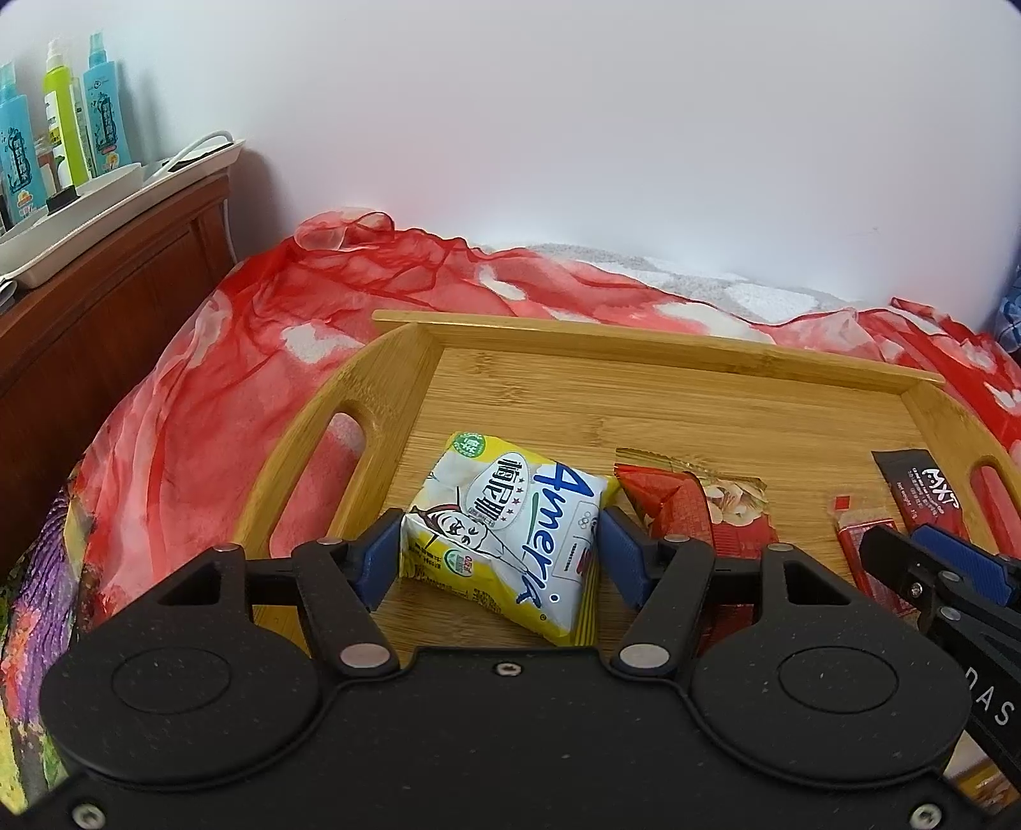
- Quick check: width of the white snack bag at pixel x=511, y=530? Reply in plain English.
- The white snack bag at pixel x=511, y=530 measures 6.4 cm across.
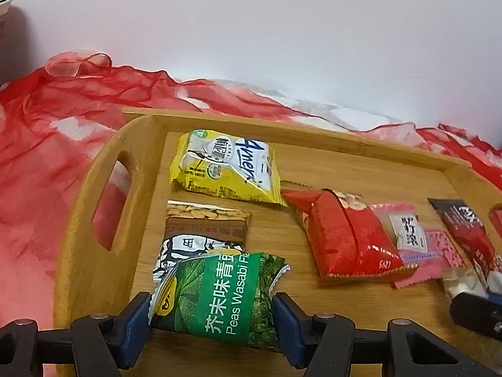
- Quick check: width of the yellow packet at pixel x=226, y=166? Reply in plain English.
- The yellow packet at pixel x=226, y=166 measures 7.8 cm across.
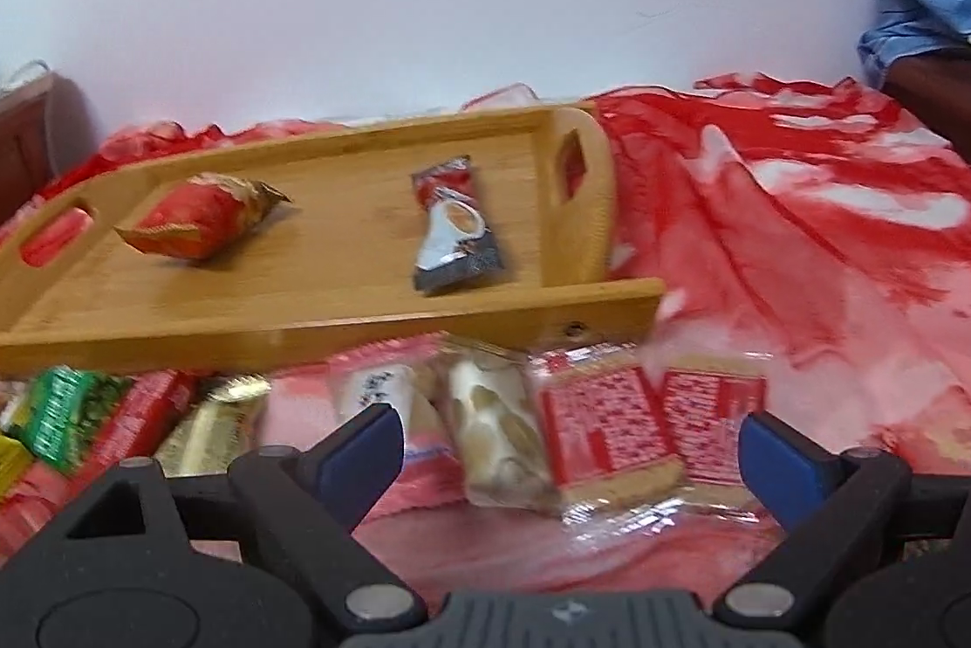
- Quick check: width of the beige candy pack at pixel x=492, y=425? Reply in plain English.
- The beige candy pack at pixel x=492, y=425 measures 2.7 cm across.
